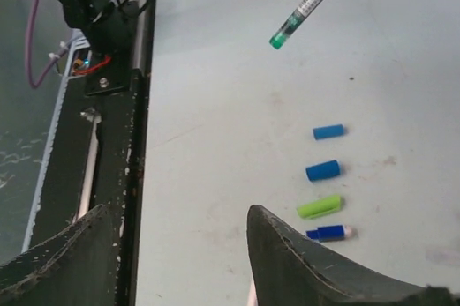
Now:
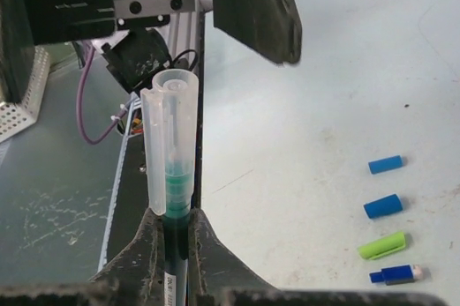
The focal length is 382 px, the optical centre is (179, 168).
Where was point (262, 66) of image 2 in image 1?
[217, 21]
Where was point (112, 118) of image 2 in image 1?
[50, 56]
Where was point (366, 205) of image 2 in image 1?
[308, 169]
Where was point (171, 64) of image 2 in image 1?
[120, 6]
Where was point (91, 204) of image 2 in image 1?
[23, 146]
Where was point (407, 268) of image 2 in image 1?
[340, 228]
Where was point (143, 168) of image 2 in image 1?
[84, 113]
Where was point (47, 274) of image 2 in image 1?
out of view
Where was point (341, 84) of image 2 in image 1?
[293, 50]
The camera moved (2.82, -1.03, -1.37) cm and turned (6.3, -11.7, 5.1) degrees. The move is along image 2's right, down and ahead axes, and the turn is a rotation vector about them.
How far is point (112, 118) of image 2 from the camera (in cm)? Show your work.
Match in image 1: (50, 56)
Lens distortion: small
With the camera's turn undone = (50, 56) rotated by (-6.3, 11.7, -5.1) degrees = (127, 112)
Parallax in x = 127 - 112 = 15 px
Pixels from centre = 127 - 179 = -52 px
Depth = (focal length * move right - pixels from centre * move ahead) / parallax = (382 * 2.82 - (-52) * (-1.37)) / 15 = (1077.24 - 71.24) / 15 = 1006 / 15 = 67.1 cm
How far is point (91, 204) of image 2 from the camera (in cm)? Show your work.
Match in image 1: (23, 146)
Lens distortion: small
With the camera's turn undone = (23, 146) rotated by (-6.3, 11.7, -5.1) degrees = (108, 198)
Parallax in x = 108 - 91 = 17 px
Pixels from centre = 108 - 179 = -71 px
Depth = (focal length * move right - pixels from centre * move ahead) / parallax = (382 * 2.82 - (-71) * (-1.37)) / 17 = (1077.24 - 97.27) / 17 = 979.97 / 17 = 57.6 cm
